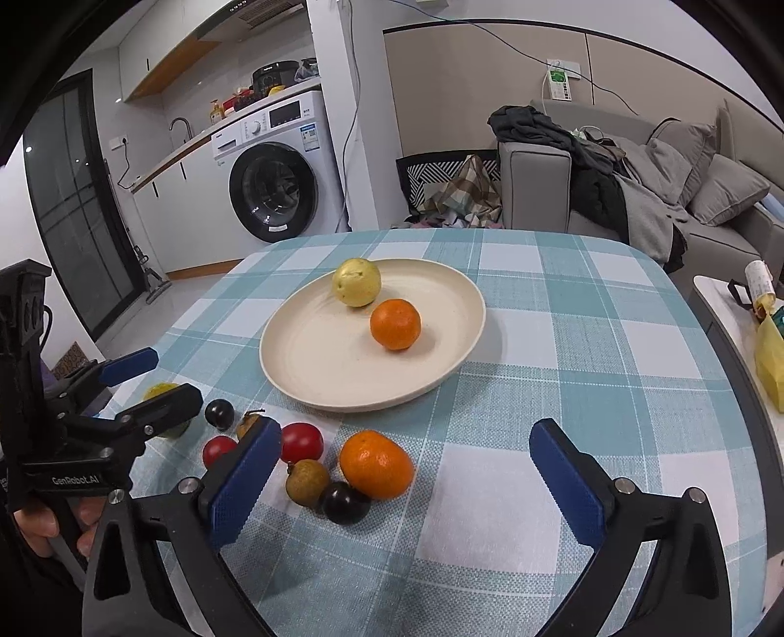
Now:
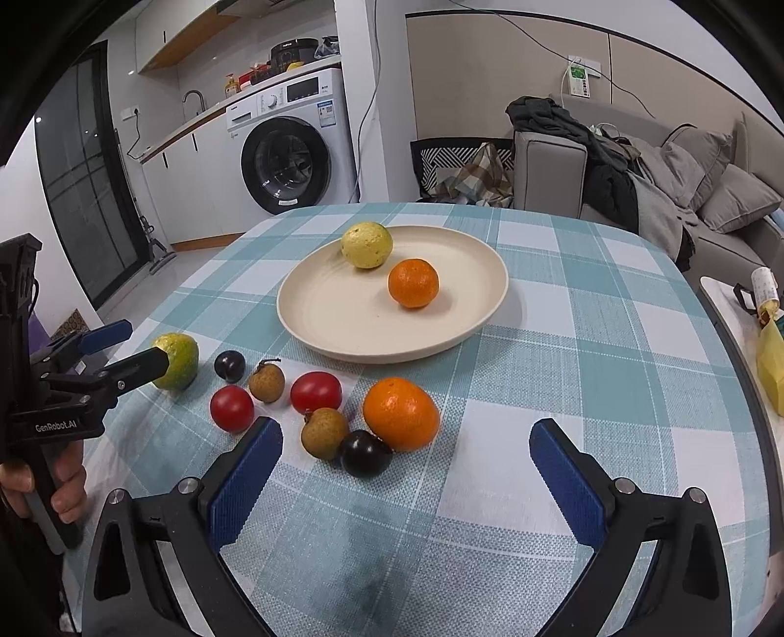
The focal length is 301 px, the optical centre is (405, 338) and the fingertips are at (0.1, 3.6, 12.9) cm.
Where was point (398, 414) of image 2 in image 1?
[371, 469]
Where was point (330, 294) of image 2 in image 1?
[312, 338]
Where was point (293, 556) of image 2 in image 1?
[286, 593]
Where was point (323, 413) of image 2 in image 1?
[304, 466]
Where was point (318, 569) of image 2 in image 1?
[308, 605]
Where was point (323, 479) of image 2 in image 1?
[309, 524]
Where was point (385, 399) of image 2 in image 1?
[358, 454]
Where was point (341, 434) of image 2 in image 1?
[321, 485]
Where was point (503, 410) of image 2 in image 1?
[481, 453]
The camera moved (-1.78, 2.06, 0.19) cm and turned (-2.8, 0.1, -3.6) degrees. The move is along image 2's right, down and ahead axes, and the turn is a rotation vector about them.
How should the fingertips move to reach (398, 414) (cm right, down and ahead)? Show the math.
Same point in image 1: (371, 469)
Lens distortion: too large to triangulate
Depth ≈ 13.6 cm
Right of the camera = (x − centre x) × depth ÷ focal length = (398 − 405) × 13.6 ÷ 301 = -0.3 cm
Down from the camera = (y − centre y) × depth ÷ focal length = (414 − 338) × 13.6 ÷ 301 = 3.4 cm
Offset = (right, down, depth) − fingertips = (-0.3, 3.4, 13.6) − (0.1, 3.6, 12.9) = (-0.4, -0.2, 0.7) cm
If I closed now, would that point be between the fingertips? maybe
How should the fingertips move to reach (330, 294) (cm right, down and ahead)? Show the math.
Same point in image 1: (312, 338)
Lens distortion: small
Corrected for the turn = (312, 338) rotated by (2.8, -0.1, 3.6) degrees = (312, 317)
Shift in y = 317 − 294 = 23 px
Pixels from centre = 317 − 338 = -21 px
Depth = (focal length × move down − pixels from centre × move ahead) ÷ shift = (301 × 2.06 − (-21) × 0.19) ÷ 23 = (620.06 − (-3.99)) ÷ 23 = 624.05 ÷ 23 = 27.1 cm
Right of the camera ≈ -7.0 cm
Down from the camera ≈ -4.1 cm
Offset = (right, down, depth) − fingertips = (-7.0, -4.1, 27.1) − (0.1, 3.6, 12.9) = (-7.1, -7.7, 14.2) cm
If I closed now, would that point be between the fingertips? no
